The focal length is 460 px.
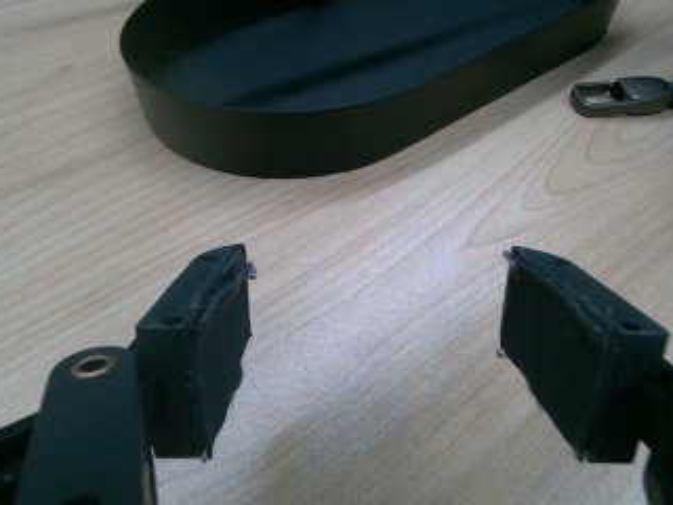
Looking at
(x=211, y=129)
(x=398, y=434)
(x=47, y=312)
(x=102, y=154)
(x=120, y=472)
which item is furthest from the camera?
(x=102, y=154)

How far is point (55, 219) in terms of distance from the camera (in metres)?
0.171

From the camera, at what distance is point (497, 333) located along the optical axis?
139 mm

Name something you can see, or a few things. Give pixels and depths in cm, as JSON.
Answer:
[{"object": "tray wall", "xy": [350, 135], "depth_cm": 17.6}]

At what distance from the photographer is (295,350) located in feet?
0.444

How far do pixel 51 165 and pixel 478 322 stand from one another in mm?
182

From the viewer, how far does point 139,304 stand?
0.146m

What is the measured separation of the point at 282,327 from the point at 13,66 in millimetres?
229

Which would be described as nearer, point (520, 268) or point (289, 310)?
point (520, 268)

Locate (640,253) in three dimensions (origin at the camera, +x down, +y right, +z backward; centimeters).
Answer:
(0.0, 10.6, -15.9)

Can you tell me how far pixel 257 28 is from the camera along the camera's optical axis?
0.266 meters

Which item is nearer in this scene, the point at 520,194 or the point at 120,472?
the point at 120,472

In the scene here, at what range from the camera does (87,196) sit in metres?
0.179

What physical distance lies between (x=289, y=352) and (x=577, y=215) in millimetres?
118

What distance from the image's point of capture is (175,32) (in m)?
0.243

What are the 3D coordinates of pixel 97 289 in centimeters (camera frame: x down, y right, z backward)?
(1.2, -7.9, -15.0)

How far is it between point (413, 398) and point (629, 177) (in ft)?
0.440

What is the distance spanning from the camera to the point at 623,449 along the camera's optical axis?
7.0 centimetres
